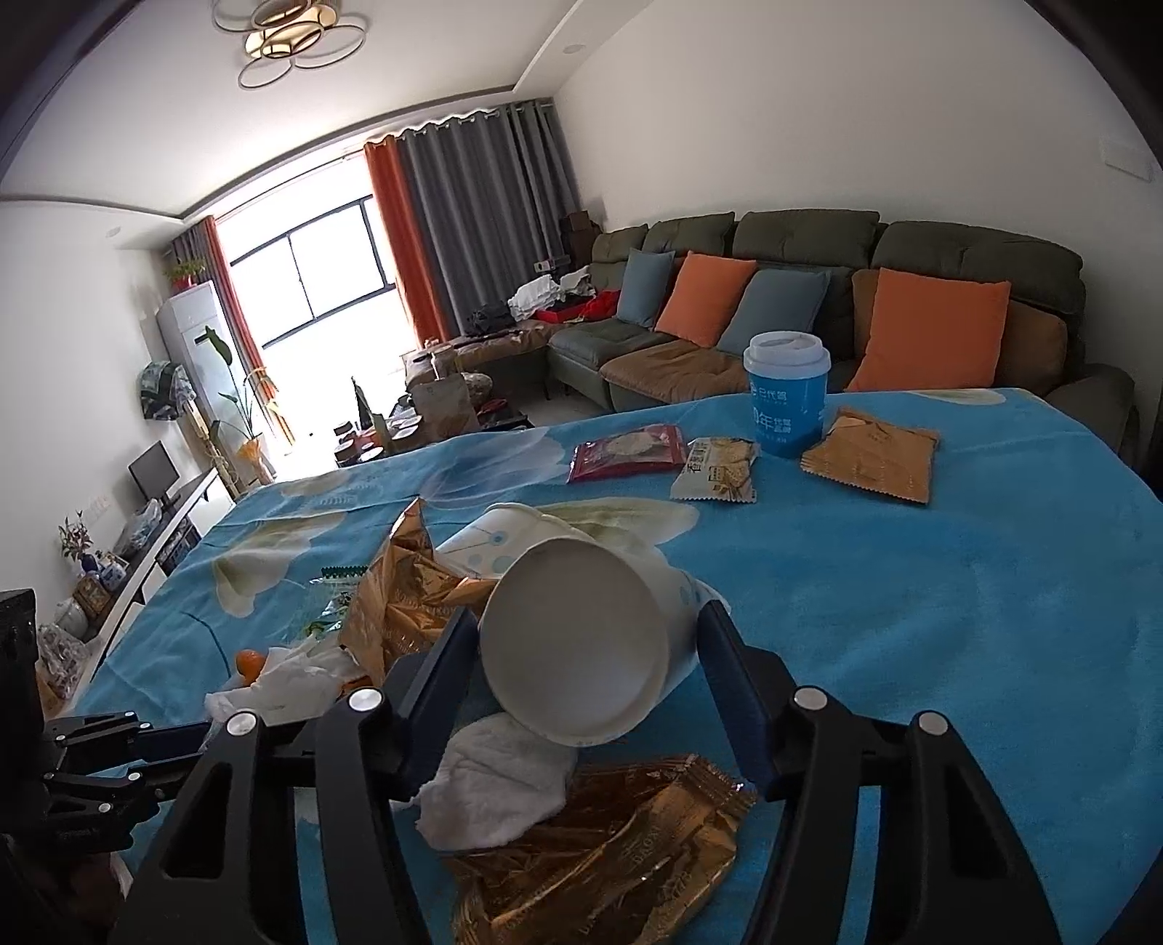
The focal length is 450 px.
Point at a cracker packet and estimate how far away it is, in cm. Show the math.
Pixel: (715, 468)
Opposite edges: (683, 468), (751, 471)
Size in the image = √((751 − 683)² + (471 − 468)²) = 68 px
Actual size ≈ 4.2 cm
Depth = focal length × actual size / size in the image = 450 × 4.2 / 68 = 27.8 cm
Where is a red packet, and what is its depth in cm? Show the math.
Pixel: (629, 450)
Opposite edges: (572, 458), (684, 444)
Size in the image = √((684 − 572)² + (458 − 444)²) = 113 px
Actual size ≈ 8.0 cm
Depth = focal length × actual size / size in the image = 450 × 8.0 / 113 = 31.9 cm
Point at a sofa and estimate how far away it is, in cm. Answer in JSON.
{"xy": [836, 318], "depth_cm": 110.8}
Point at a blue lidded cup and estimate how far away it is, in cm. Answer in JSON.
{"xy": [789, 392], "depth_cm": 24.7}
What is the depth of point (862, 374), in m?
0.961
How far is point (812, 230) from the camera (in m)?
1.171
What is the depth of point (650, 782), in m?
0.118
